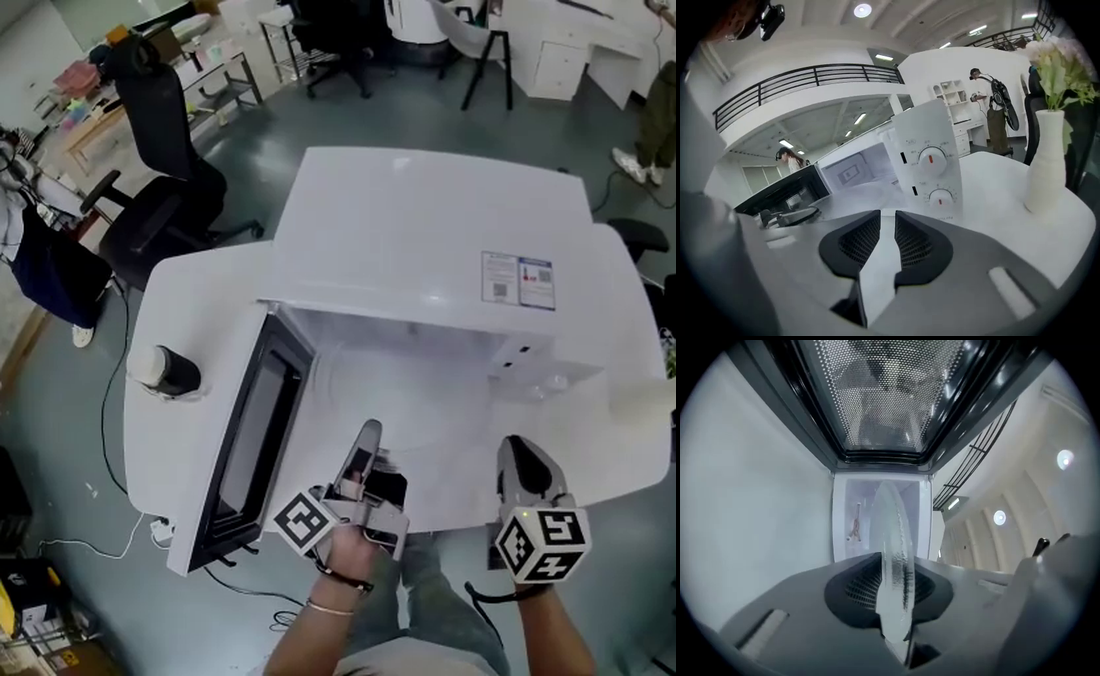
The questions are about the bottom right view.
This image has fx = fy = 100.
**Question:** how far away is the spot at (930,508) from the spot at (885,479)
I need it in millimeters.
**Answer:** ~124 millimeters

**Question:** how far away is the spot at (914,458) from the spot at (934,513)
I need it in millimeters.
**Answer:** ~4147 millimeters

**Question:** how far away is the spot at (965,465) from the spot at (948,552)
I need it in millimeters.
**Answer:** ~4913 millimeters

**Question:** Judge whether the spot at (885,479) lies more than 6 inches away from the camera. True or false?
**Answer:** true

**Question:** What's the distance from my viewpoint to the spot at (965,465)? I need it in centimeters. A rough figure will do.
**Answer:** ~234 centimeters

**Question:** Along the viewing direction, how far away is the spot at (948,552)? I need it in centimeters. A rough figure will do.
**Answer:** ~504 centimeters

